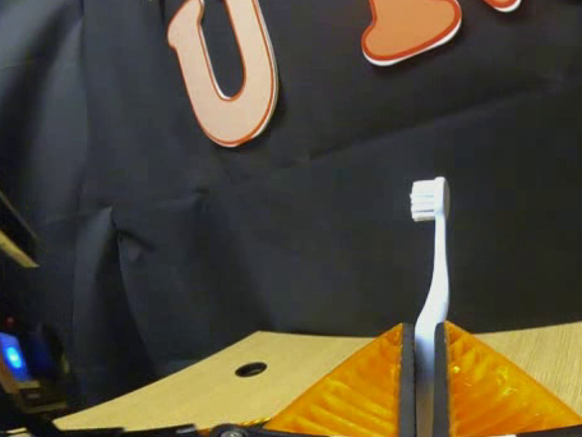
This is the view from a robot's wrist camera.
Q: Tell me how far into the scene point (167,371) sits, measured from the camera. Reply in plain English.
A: Point (167,371) sits about 84 cm away.
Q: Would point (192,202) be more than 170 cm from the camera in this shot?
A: no
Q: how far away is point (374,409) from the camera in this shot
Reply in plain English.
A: Looks like 9 cm.
